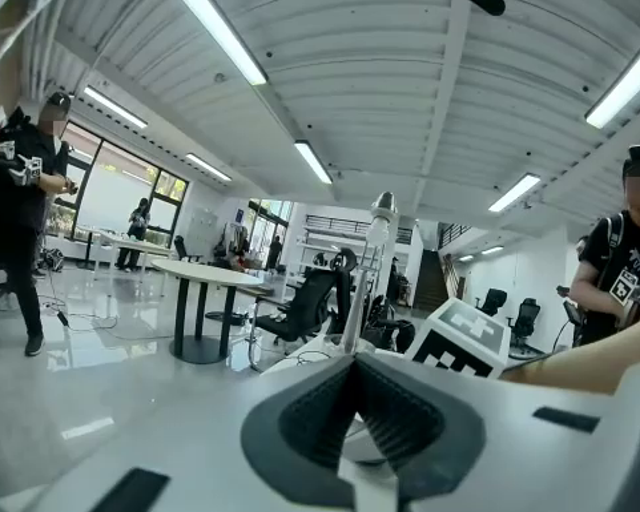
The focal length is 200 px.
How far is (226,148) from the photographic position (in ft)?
11.277

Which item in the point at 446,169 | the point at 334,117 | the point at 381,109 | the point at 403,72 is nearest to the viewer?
the point at 403,72

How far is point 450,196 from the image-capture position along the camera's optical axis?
321.2cm

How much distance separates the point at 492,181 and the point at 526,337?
351.2cm

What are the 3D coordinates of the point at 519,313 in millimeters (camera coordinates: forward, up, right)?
(3060, -1314, 4365)

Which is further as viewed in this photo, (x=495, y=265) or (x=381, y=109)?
(x=495, y=265)

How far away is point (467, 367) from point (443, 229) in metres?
5.238

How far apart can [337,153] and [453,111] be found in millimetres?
1872

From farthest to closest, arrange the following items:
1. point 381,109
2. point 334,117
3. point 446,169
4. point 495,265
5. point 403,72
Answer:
point 495,265, point 446,169, point 334,117, point 381,109, point 403,72

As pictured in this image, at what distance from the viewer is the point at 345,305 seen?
51.02 inches

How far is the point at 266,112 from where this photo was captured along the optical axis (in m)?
2.340

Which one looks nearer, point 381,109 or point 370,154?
point 381,109

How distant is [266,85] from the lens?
6.185 ft

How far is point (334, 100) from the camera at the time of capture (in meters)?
1.974

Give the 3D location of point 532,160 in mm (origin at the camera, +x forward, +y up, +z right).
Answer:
(1594, 1302, 2718)

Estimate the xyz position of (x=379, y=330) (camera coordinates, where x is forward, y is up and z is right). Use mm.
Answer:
(1246, -500, 387)

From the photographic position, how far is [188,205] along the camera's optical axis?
456.1 cm

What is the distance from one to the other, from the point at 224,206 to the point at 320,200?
2635 millimetres

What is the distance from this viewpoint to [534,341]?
102.96 inches

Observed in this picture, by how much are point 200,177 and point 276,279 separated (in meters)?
3.165

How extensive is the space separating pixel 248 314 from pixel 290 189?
10.500 feet

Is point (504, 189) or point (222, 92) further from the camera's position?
point (504, 189)

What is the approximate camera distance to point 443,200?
11.323ft
